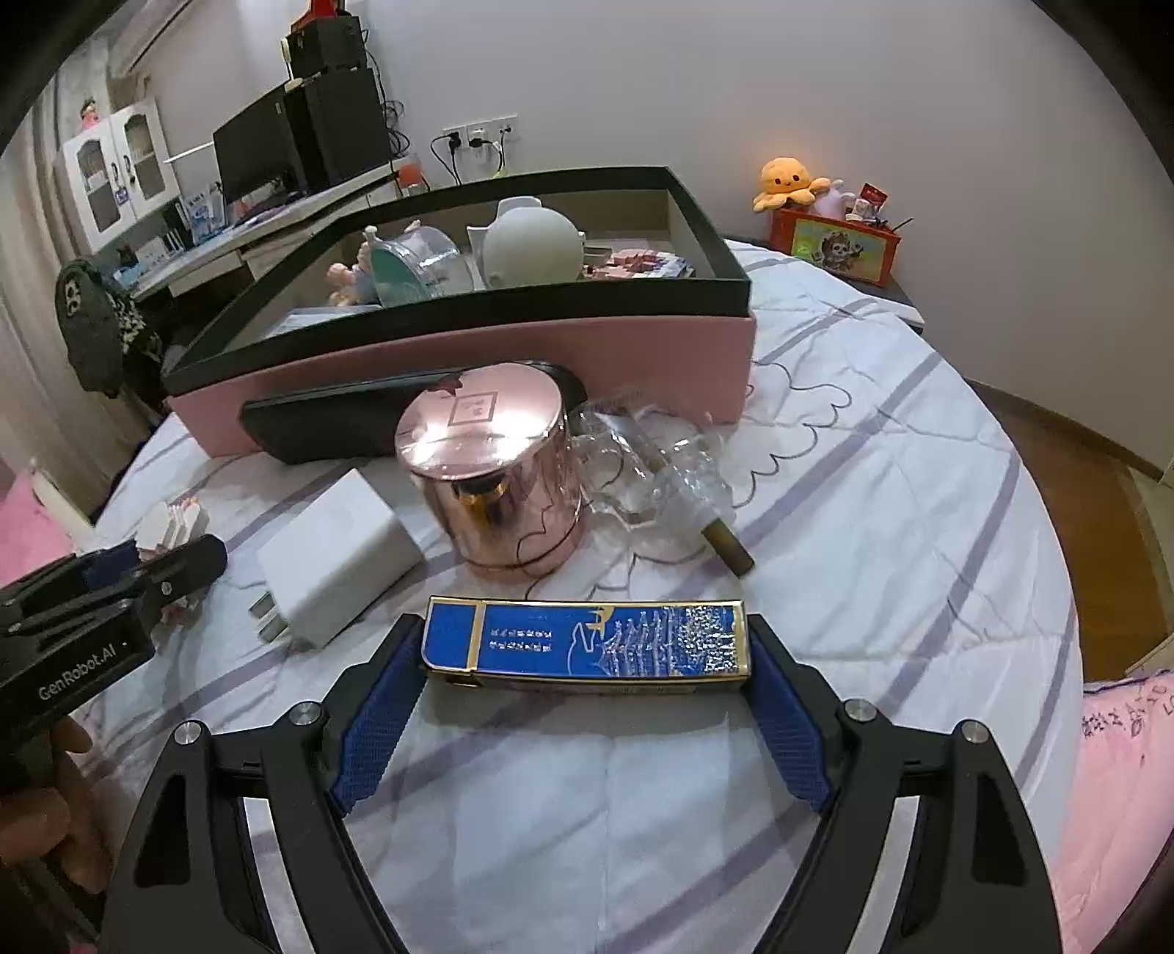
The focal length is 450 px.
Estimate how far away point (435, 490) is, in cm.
10.7
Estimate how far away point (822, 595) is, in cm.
11.8
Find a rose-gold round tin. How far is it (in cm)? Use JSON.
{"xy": [483, 442], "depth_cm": 10.6}
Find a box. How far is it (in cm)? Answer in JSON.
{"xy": [853, 249], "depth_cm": 84.5}
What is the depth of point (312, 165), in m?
0.825
